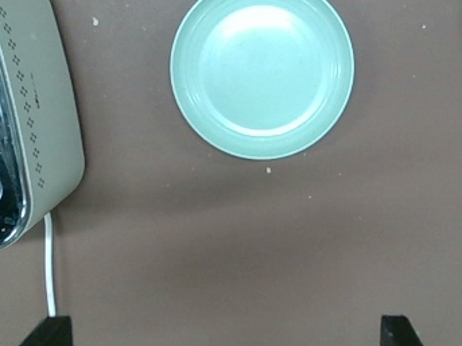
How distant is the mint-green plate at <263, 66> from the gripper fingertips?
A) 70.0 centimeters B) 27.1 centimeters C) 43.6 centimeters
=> C)
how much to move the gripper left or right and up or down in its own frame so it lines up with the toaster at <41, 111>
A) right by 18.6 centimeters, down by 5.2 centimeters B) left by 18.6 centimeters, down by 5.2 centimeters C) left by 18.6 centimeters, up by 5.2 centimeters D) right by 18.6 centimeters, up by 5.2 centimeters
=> C)
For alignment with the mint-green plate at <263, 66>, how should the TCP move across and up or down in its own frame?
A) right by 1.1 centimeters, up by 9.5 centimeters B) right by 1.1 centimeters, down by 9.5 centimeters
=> A)
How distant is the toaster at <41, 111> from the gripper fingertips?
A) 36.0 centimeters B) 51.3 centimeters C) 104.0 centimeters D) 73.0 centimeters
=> A)
